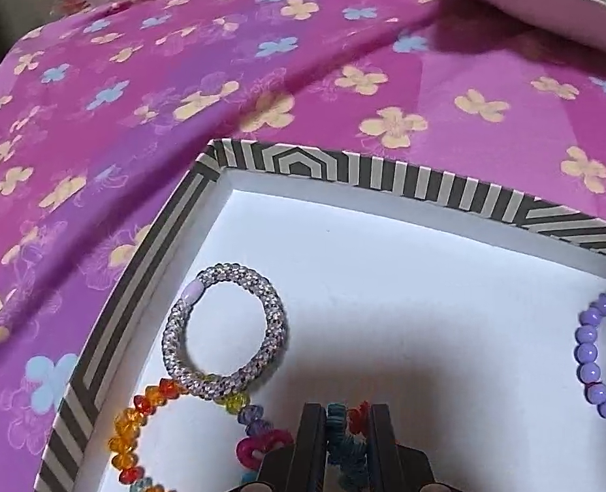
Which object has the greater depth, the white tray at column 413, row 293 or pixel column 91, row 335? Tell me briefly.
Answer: The white tray at column 413, row 293 is further away.
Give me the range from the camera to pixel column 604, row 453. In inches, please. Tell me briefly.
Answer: It's roughly 4.5 inches from the lens.
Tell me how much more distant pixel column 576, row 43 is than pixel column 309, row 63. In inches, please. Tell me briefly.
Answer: Pixel column 576, row 43 sits 2.2 inches further back.
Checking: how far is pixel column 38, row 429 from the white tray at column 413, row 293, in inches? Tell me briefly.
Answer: It comes to 7.5 inches.
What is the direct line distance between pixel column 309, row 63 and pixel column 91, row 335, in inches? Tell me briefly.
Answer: I get 8.9 inches.
